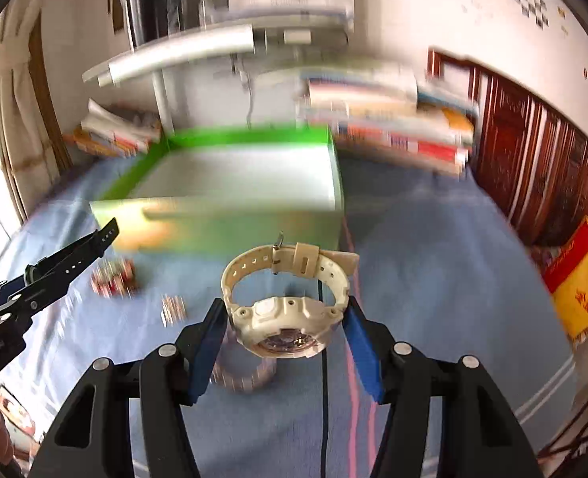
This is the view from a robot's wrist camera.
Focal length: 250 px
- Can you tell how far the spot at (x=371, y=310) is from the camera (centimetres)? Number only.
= 19.8
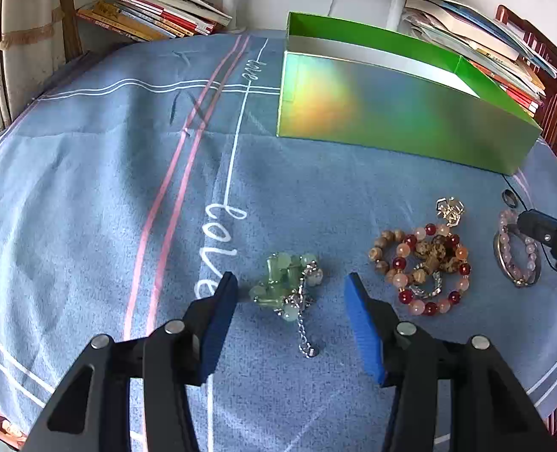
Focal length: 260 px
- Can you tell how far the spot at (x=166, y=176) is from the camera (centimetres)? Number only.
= 16.7
